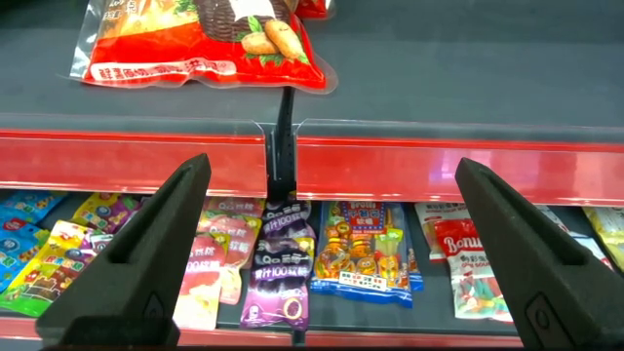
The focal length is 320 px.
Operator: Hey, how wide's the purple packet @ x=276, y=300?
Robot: Approx. 9.8 centimetres
